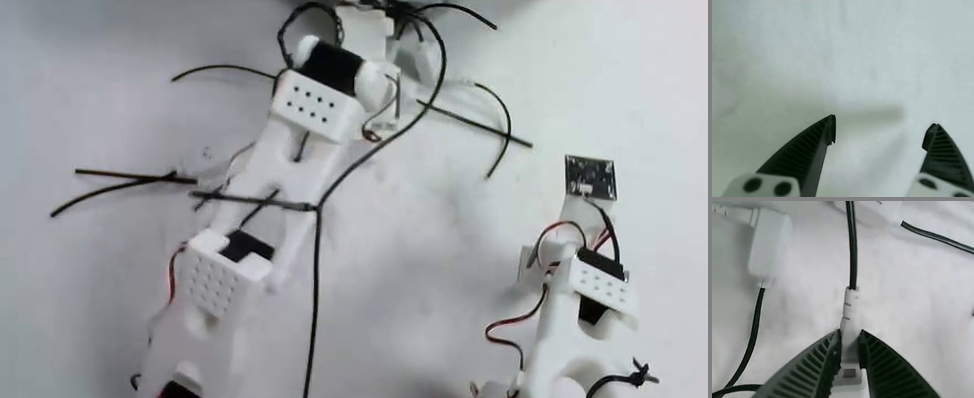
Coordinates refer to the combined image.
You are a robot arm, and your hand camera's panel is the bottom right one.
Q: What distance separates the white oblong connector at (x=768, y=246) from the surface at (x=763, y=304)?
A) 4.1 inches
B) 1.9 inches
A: B
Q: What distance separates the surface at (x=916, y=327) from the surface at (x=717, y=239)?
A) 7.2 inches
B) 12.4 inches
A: A
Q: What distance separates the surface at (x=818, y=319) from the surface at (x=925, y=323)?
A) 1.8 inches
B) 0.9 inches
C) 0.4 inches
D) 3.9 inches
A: D
